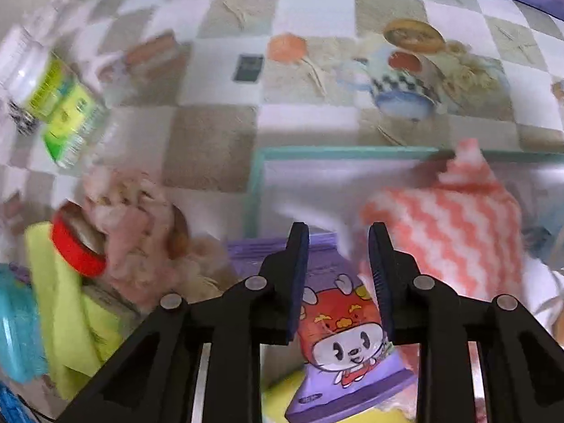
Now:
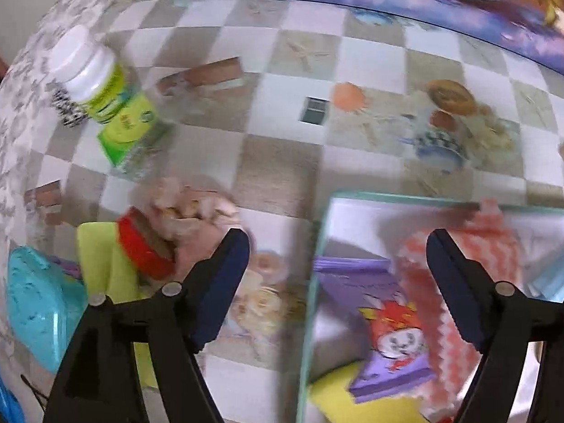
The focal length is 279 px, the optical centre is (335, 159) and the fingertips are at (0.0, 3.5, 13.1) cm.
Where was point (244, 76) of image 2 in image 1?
[178, 47]
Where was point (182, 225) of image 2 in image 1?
[112, 214]
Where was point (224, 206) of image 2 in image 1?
[148, 187]
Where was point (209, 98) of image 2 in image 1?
[143, 77]
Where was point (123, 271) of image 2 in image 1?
[66, 271]
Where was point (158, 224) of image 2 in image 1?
[93, 217]
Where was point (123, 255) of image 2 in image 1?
[59, 254]
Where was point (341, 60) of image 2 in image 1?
[280, 12]
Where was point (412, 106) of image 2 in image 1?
[366, 49]
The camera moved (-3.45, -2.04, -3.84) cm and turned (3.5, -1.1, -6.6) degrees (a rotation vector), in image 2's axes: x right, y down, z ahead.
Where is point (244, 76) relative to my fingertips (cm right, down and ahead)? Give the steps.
In image 1: (178, 47)
Lens distortion: too large to triangulate
Depth by eye ≈ 24.3 cm
Right of the camera ≈ -8.5 cm
Down from the camera ≈ -7.7 cm
From the fingertips = (right, down, depth) - fingertips = (-8.5, -7.7, 24.3) - (0.0, 3.5, 13.1) = (-8.5, -11.2, 11.2) cm
Between the fingers? no
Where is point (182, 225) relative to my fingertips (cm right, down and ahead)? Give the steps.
In image 1: (112, 214)
Lens distortion: too large to triangulate
Depth by eye ≈ 17.0 cm
Right of the camera ≈ -10.7 cm
Down from the camera ≈ 4.6 cm
From the fingertips = (right, down, depth) - fingertips = (-10.7, 4.6, 17.0) - (0.0, 3.5, 13.1) = (-10.7, 1.1, 3.9) cm
Between the fingers? no
